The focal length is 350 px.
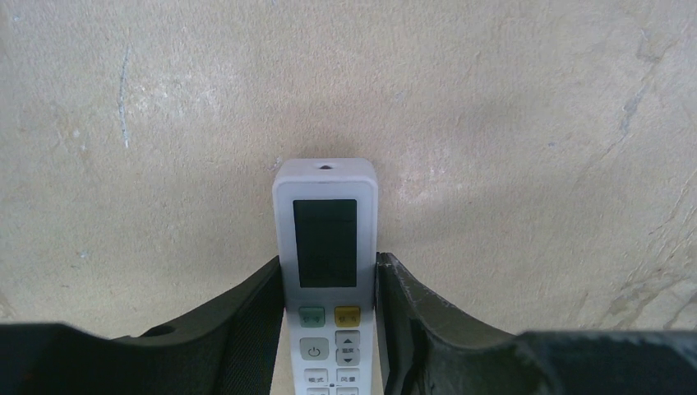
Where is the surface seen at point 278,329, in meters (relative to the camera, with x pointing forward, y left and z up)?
(0.123, 0.027, -0.045)

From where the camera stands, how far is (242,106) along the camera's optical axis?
13.2cm

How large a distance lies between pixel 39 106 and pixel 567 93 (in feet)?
0.66

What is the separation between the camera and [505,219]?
0.16 metres

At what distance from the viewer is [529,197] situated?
0.525ft

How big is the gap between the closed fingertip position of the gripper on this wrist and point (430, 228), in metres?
0.05

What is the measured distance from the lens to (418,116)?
5.53 inches

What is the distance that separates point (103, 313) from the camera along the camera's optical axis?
6.25 inches

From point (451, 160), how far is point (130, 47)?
0.417 ft

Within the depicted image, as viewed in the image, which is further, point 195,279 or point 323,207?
point 195,279

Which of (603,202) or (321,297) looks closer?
(321,297)

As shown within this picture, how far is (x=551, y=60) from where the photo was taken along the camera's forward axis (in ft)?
0.45

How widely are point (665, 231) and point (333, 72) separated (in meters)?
0.18

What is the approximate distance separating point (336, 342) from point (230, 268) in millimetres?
57

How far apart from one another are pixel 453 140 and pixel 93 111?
13.7 centimetres

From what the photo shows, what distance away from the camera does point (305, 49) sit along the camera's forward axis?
12.7 centimetres

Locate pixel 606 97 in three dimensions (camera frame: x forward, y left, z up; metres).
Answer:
(0.146, -0.105, 0.043)

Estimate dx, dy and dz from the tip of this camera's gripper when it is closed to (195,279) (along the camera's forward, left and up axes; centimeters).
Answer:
(0.9, 6.3, -1.1)

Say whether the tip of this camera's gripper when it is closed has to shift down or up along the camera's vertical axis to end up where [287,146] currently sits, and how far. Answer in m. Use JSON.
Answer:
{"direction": "up", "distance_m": 0.045}

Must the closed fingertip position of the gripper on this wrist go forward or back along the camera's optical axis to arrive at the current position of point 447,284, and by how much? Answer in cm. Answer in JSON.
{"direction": "forward", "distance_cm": 2.5}

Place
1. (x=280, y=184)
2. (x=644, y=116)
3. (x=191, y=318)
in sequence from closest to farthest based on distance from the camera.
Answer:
1. (x=191, y=318)
2. (x=280, y=184)
3. (x=644, y=116)

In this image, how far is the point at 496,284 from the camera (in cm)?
17.7

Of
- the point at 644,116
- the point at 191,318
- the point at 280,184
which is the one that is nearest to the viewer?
the point at 191,318

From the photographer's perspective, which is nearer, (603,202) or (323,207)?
(323,207)

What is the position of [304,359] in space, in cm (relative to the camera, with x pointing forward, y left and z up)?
(14.7, 2.1, -6.6)

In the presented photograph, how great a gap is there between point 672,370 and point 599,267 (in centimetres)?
17.9

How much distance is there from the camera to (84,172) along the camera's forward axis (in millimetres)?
135
